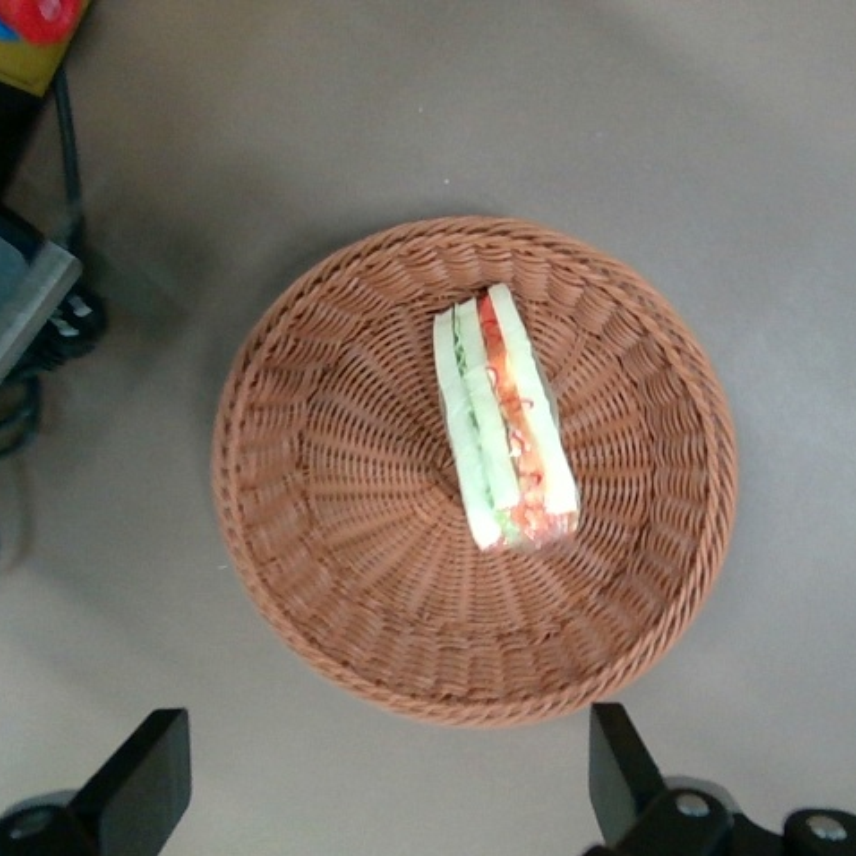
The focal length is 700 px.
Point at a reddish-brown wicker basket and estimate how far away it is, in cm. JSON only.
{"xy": [357, 556], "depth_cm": 44.1}
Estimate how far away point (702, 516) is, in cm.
38.0
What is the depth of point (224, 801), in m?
0.50
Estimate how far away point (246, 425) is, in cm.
39.2
